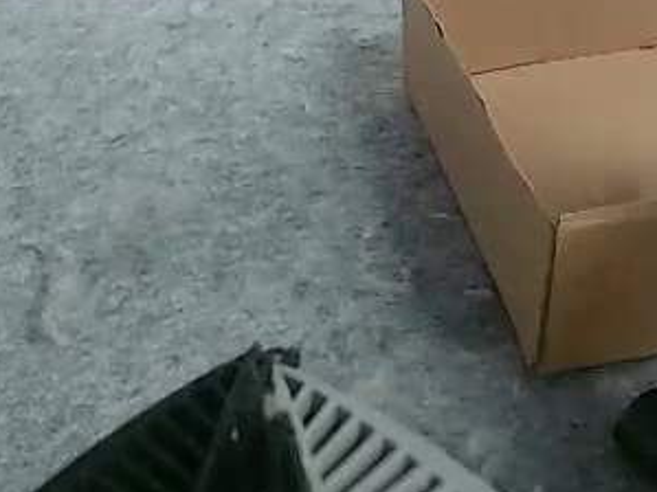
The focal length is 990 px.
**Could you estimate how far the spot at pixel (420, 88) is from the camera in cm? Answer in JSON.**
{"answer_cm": 33.6}

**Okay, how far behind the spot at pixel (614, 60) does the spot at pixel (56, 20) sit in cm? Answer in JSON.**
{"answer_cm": 6.0}

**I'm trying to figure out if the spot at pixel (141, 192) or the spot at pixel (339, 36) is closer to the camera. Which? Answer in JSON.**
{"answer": "spot at pixel (141, 192)"}

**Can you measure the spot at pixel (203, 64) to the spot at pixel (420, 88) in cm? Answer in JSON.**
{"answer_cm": 9.7}

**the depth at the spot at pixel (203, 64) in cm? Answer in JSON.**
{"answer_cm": 38.7}

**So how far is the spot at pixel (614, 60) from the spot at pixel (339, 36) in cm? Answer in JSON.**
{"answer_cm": 10.7}

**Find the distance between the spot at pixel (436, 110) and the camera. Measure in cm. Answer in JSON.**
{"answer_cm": 31.9}

